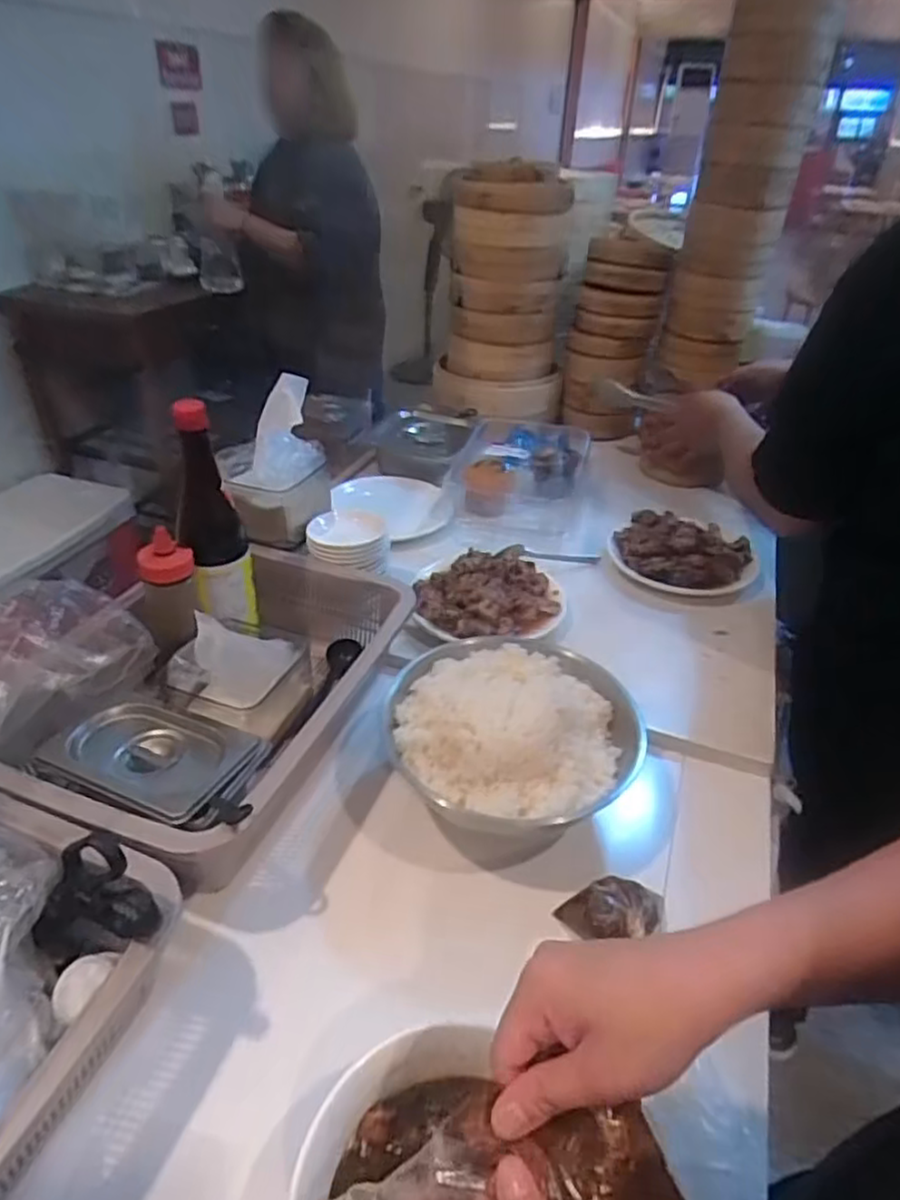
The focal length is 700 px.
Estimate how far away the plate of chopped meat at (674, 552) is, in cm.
97.5
